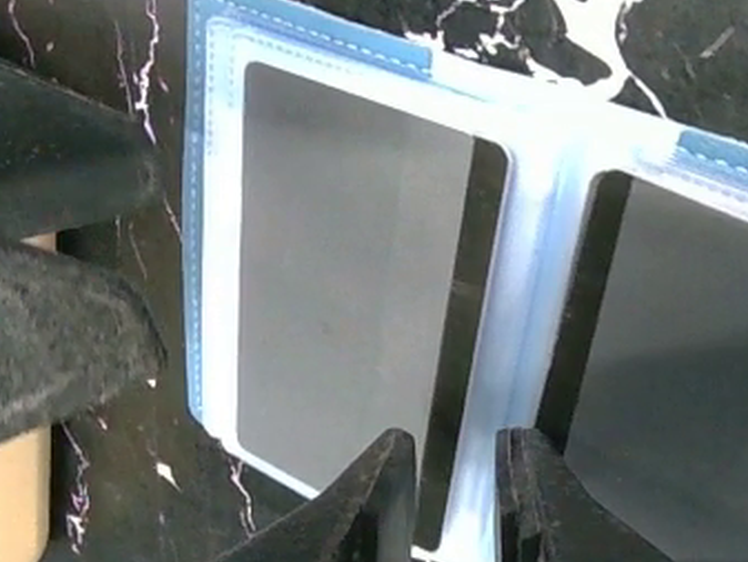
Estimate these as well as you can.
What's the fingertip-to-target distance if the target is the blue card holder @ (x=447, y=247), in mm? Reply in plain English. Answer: Around 34 millimeters, I'd say.
